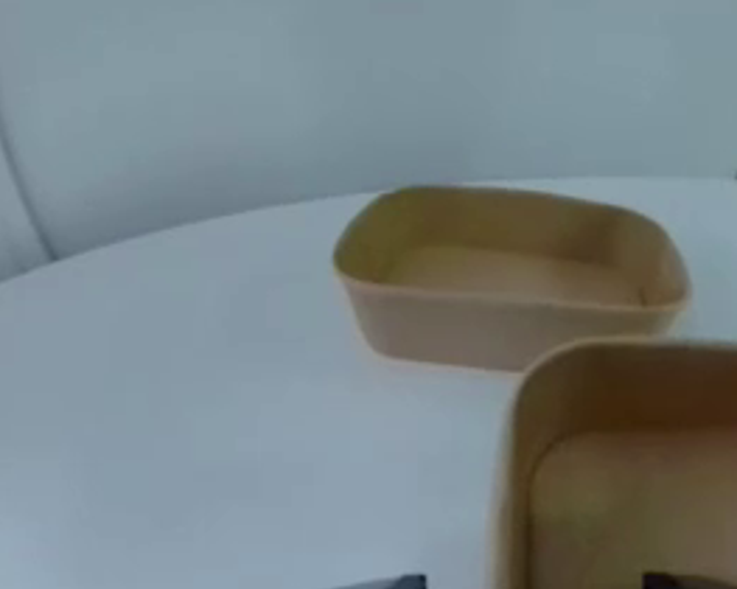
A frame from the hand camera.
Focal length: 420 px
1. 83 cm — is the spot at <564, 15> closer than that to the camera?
yes
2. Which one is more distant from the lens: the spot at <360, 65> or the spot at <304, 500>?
the spot at <360, 65>
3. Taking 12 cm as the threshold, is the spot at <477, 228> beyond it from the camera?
yes
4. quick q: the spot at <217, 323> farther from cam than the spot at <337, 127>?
no
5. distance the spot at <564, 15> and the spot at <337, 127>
28.1 cm
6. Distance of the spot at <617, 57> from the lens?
45.4 cm
